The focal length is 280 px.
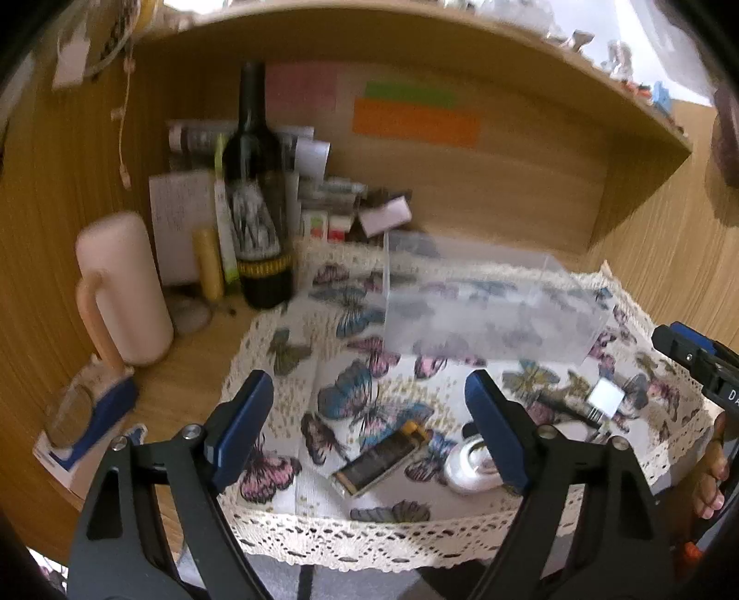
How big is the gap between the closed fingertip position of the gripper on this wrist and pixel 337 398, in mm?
111

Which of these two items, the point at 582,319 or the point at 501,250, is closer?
the point at 582,319

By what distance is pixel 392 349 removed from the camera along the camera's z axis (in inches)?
10.69

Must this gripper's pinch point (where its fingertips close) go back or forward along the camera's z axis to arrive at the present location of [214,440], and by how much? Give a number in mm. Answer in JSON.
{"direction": "back", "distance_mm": 65}

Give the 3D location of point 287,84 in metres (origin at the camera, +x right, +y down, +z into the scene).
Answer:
(-0.128, -0.335, 0.337)

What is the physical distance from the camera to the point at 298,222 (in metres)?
0.346

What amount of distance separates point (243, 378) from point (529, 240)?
533mm

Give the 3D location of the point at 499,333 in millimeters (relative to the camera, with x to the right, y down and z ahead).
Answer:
(127, 35, 254)

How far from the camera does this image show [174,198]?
0.274 meters

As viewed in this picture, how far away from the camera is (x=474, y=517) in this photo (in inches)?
5.49

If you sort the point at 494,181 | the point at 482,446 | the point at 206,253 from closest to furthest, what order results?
1. the point at 482,446
2. the point at 206,253
3. the point at 494,181

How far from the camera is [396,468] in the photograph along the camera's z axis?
0.175 metres

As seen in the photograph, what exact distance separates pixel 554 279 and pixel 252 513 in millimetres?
432

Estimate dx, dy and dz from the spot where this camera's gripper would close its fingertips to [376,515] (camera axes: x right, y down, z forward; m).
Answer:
(0.004, 0.105, 0.012)

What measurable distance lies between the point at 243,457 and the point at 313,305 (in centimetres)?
25.8

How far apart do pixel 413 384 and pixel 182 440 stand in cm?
21.1

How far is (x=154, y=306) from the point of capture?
0.228 m

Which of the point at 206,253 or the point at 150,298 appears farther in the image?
the point at 206,253

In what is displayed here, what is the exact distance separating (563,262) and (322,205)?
51.1 centimetres

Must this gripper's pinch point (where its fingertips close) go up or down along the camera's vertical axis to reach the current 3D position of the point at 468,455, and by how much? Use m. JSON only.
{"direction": "down", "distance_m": 0.069}

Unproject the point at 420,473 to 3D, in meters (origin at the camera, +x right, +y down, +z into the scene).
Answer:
(0.036, 0.124, 0.171)

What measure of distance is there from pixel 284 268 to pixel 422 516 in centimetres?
28.6

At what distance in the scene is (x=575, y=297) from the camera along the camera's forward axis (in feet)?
0.955

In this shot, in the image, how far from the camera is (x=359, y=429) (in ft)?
0.667

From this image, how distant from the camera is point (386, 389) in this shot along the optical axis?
0.240 m

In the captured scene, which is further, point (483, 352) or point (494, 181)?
point (494, 181)

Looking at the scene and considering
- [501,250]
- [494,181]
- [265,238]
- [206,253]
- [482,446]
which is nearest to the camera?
[482,446]
